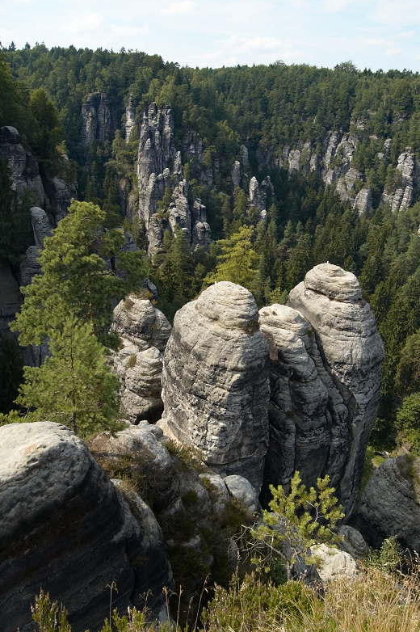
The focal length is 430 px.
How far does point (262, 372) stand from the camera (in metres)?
17.5

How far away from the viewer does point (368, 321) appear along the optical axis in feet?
67.0

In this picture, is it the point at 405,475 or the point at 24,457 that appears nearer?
the point at 24,457

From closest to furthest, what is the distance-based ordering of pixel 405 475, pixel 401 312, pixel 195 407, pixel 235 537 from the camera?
pixel 235 537 < pixel 195 407 < pixel 405 475 < pixel 401 312

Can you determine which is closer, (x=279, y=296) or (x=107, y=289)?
(x=107, y=289)

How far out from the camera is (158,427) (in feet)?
60.0

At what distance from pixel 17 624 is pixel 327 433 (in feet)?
51.7

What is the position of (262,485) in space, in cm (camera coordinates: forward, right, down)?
(1977, 237, 770)

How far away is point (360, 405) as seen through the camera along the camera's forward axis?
2075 cm

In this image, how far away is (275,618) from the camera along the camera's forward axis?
6.83m

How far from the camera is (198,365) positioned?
17.5 metres

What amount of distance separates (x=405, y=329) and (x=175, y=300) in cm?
2602

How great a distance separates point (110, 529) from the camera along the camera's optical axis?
27.6ft

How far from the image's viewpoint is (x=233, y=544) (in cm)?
1240

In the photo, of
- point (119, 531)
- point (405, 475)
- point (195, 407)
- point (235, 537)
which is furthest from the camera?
point (405, 475)

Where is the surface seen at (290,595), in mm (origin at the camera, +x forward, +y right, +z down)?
(7105, 1312, 4553)

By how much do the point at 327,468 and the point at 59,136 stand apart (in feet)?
125

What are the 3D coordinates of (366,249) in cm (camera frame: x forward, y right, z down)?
(7948, 2864, -1221)

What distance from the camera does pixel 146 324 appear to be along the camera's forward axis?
81.2ft

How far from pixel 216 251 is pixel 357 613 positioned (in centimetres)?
7425

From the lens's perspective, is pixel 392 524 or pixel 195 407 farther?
pixel 392 524

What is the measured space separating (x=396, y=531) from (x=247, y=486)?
1098 centimetres

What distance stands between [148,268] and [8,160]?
21.9 m
